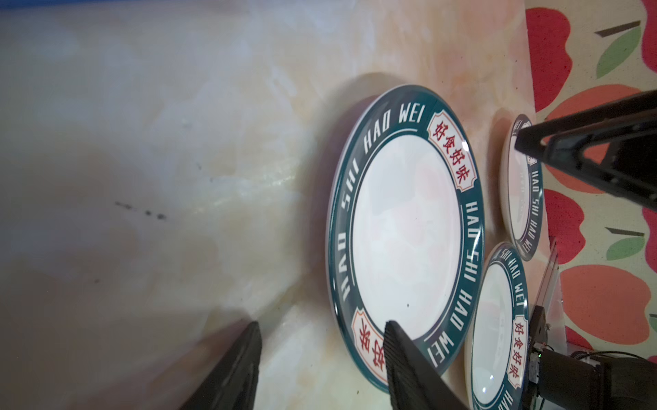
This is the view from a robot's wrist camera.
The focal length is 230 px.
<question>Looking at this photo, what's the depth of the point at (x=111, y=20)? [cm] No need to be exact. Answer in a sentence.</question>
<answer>In this image, the depth of the point at (x=111, y=20) is roughly 7 cm.</answer>
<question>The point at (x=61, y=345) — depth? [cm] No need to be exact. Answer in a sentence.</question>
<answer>The point at (x=61, y=345) is at a depth of 6 cm.</answer>
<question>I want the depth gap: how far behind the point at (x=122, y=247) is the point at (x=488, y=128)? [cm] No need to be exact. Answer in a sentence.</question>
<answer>Subtracting the depth of the point at (x=122, y=247) from that of the point at (x=488, y=128) gives 20 cm.</answer>
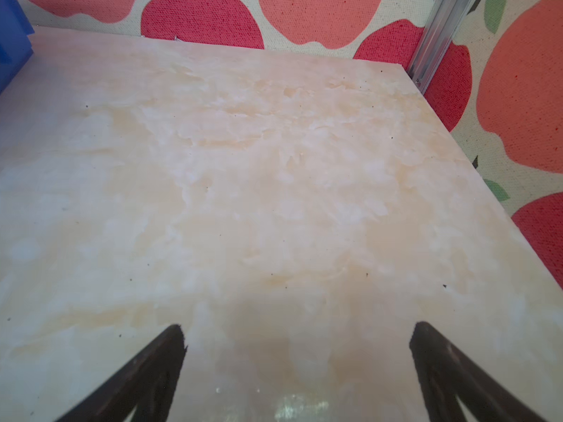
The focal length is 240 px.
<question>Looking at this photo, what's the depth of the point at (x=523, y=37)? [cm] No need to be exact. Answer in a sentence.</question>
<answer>In this image, the depth of the point at (x=523, y=37) is roughly 24 cm.</answer>
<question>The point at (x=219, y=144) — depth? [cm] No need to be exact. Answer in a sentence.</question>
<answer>The point at (x=219, y=144) is at a depth of 22 cm.</answer>
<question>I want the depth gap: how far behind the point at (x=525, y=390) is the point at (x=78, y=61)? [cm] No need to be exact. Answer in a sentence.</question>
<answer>Subtracting the depth of the point at (x=525, y=390) from that of the point at (x=78, y=61) gives 15 cm.</answer>
